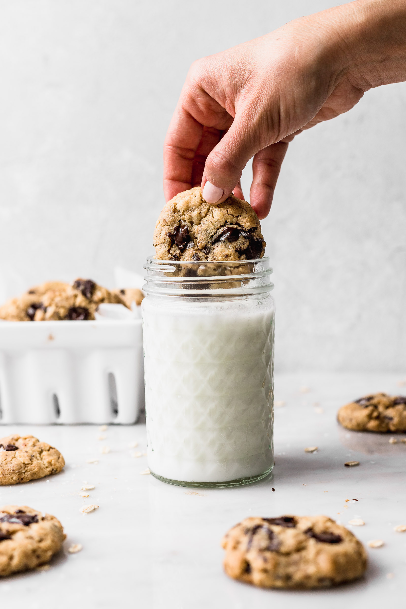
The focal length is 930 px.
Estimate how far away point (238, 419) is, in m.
0.543
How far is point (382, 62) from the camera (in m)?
0.556
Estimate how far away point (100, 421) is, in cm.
70.0
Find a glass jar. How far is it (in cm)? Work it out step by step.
Position in the image: (209, 371)
Edges: (207, 263), (211, 486)
Size in pixels = sqrt((211 - 207)**2 + (486 - 263)**2) = 223 px
Physical size ~ 13.0 cm
Depth = focal length * physical size / size in pixels = 930 * 13.0 / 223 = 54.2 cm
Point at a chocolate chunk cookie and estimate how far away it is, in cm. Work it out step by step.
Position in the image: (293, 552)
Edges: (223, 547), (366, 555)
Size in pixels = sqrt((366 - 223)**2 + (555 - 547)**2) = 143 px
Physical size ~ 6.8 cm
Depth = focal length * physical size / size in pixels = 930 * 6.8 / 143 = 44.2 cm
